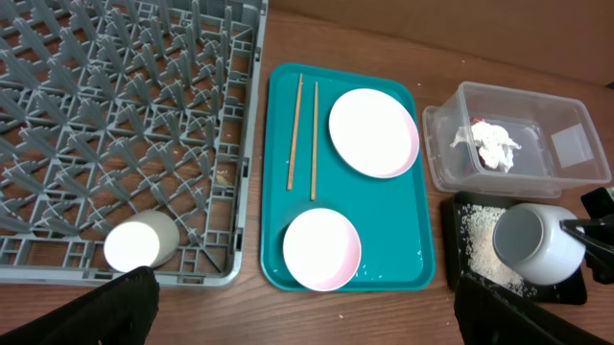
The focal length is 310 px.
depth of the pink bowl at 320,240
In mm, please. Depth: 483 mm.
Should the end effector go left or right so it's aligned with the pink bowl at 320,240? Right!
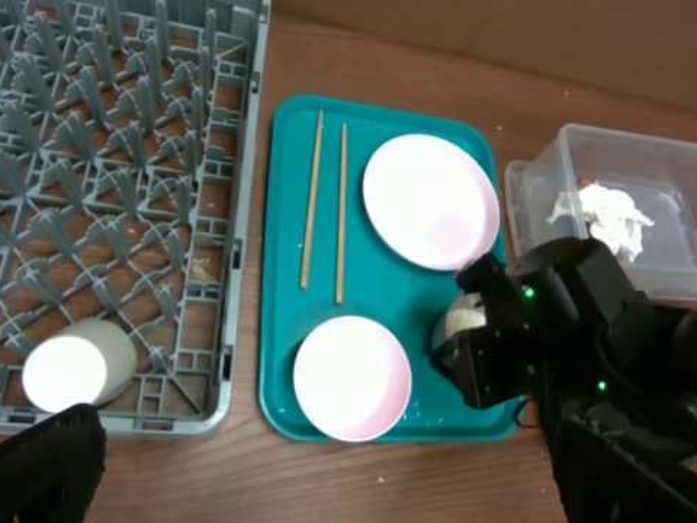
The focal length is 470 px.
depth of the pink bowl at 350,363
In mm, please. Depth: 483 mm.
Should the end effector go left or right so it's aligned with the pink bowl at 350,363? Right!
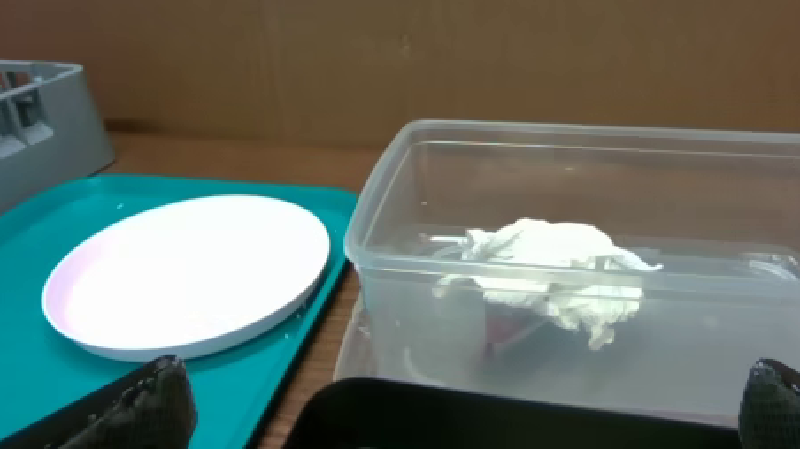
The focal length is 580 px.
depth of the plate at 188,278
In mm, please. Depth: 412 mm.
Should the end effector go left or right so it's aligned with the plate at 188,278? Left!
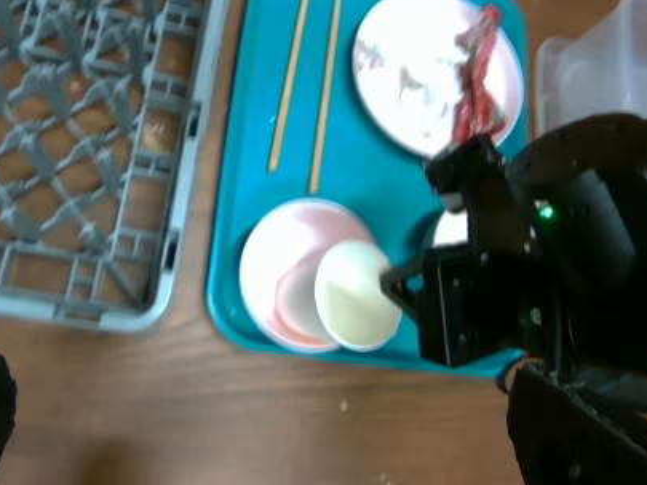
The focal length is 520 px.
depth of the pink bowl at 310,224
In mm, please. Depth: 433 mm.
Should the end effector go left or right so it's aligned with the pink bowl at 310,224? Right!
